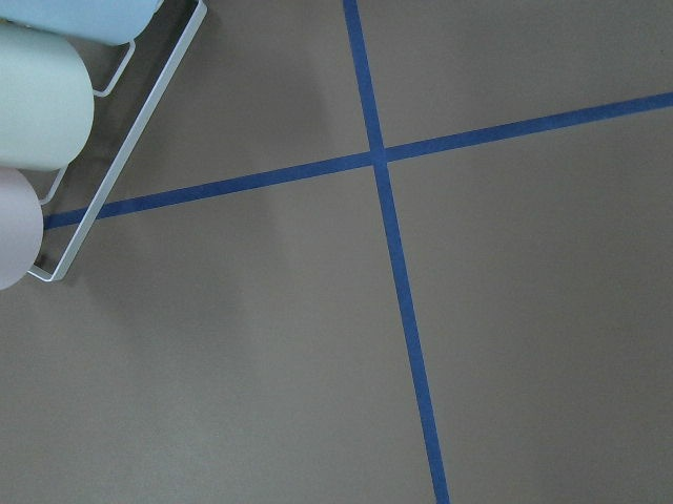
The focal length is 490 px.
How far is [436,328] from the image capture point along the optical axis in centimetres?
35.2

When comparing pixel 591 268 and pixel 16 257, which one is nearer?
pixel 16 257

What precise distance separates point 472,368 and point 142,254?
25.2 cm

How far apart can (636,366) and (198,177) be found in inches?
13.45

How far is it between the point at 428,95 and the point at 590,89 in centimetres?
11.2

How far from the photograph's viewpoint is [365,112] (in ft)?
1.13

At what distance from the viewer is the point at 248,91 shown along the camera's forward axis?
13.57 inches

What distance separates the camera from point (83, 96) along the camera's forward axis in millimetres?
253

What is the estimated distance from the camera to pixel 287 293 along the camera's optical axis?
1.159ft

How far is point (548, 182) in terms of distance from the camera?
34.3cm

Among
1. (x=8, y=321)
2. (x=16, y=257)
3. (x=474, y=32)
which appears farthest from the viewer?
(x=8, y=321)

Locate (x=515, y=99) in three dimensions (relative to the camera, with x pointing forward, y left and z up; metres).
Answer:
(0.340, -0.124, 0.108)

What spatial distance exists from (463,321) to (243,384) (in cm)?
16.6

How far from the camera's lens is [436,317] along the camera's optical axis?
1.152 ft

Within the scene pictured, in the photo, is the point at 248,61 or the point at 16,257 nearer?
the point at 16,257

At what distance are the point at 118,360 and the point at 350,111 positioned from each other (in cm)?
24.8

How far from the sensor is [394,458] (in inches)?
14.11

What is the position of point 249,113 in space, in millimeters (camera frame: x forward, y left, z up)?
(346, 62, 100)

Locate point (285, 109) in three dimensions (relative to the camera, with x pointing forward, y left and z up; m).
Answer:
(0.345, 0.036, 0.102)

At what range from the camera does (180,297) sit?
35.6 centimetres

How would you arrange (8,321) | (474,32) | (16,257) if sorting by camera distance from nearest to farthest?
(16,257), (474,32), (8,321)

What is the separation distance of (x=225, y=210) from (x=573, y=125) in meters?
0.25
